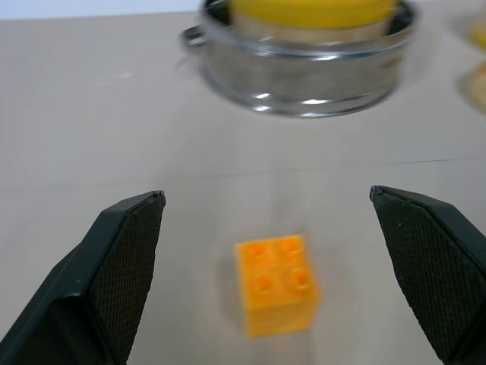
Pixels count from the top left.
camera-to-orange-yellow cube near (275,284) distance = 13.1 cm
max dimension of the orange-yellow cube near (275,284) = 4.6 cm
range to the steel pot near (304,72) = 25.2 cm
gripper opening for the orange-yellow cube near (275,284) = 3.2 cm
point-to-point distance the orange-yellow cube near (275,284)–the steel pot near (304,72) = 18.7 cm
